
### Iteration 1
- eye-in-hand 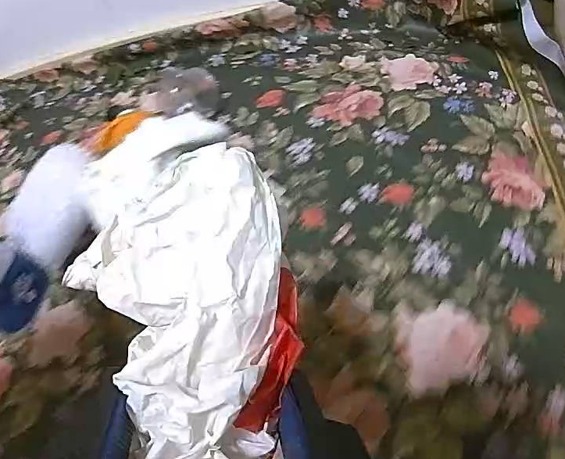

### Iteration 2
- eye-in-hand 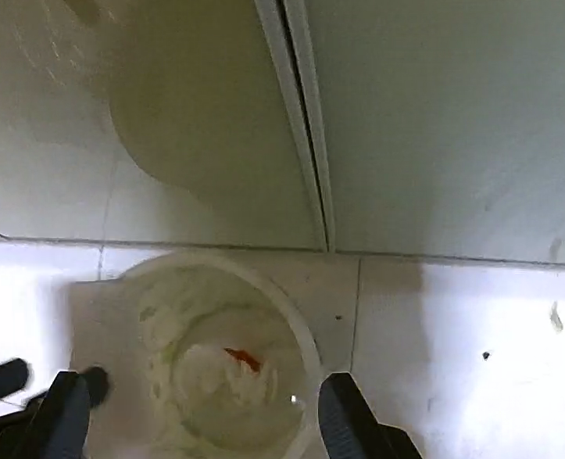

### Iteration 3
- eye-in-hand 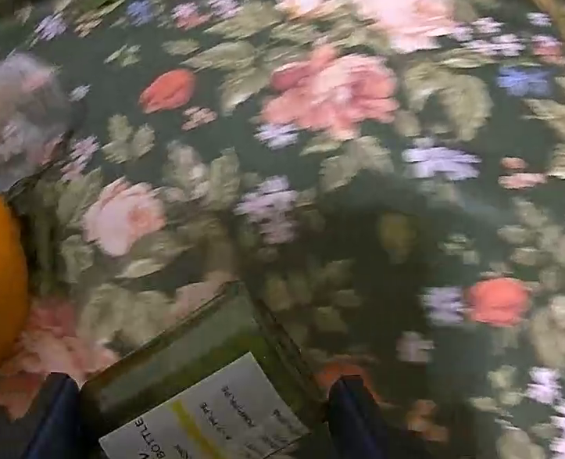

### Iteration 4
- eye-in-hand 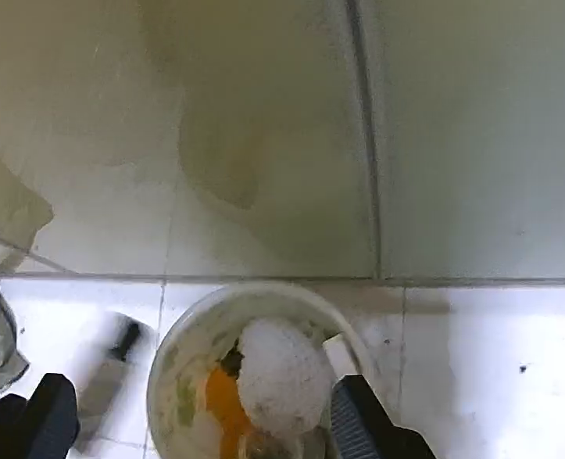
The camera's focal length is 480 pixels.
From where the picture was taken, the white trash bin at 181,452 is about 35.7 centimetres away.
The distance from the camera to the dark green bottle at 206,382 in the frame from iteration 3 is 9.2 centimetres.
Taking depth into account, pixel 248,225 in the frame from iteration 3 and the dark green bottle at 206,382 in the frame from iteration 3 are 9.5 centimetres apart.
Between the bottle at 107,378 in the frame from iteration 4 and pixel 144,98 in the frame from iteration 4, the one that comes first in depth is pixel 144,98 in the frame from iteration 4.
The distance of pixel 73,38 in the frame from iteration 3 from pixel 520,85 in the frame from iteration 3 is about 24.9 centimetres.
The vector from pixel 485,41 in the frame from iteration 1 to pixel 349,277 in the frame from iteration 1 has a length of 29.2 centimetres.
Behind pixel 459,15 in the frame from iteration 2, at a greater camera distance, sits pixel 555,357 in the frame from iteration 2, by 32.6 centimetres.
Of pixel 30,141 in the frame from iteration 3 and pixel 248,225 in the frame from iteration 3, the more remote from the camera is pixel 30,141 in the frame from iteration 3.
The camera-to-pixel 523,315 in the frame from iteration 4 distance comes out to 48.9 centimetres.
